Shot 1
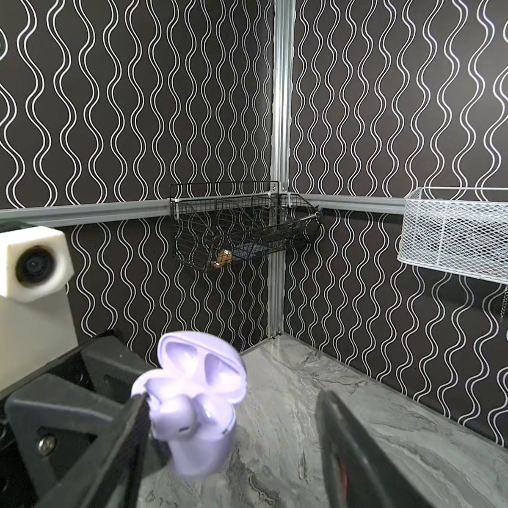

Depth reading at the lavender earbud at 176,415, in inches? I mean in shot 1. 4.2
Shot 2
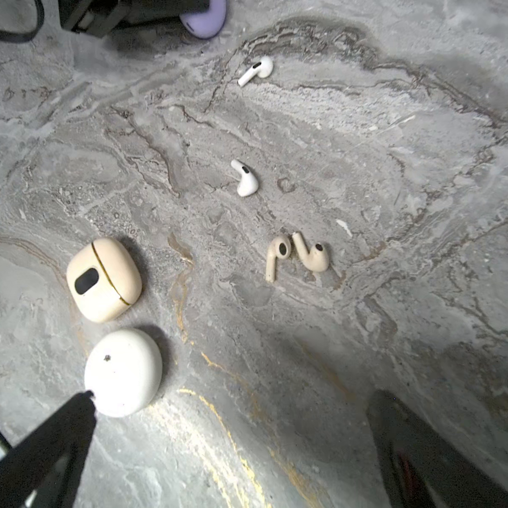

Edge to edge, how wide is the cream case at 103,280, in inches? 1.8
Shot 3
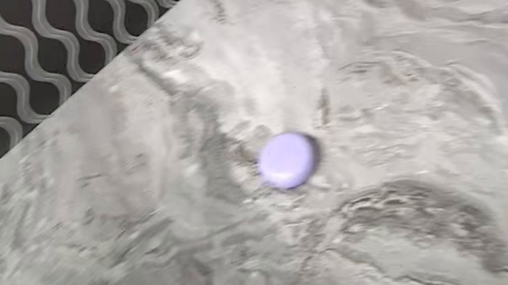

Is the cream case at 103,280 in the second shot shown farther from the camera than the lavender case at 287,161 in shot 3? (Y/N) N
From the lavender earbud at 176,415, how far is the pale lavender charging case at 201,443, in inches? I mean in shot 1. 0.5
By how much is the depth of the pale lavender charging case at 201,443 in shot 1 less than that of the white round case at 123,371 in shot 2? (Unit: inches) 2.6
